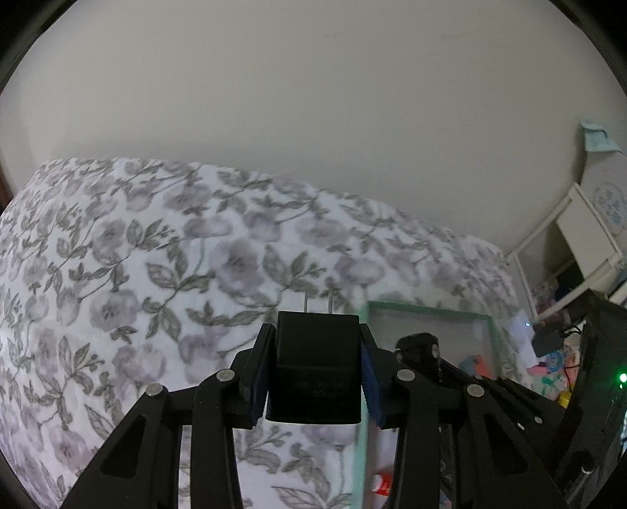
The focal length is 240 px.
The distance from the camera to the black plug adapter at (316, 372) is 3.7 in.
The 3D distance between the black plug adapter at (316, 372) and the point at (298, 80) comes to 14.2 in.
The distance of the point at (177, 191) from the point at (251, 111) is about 6.7 in.
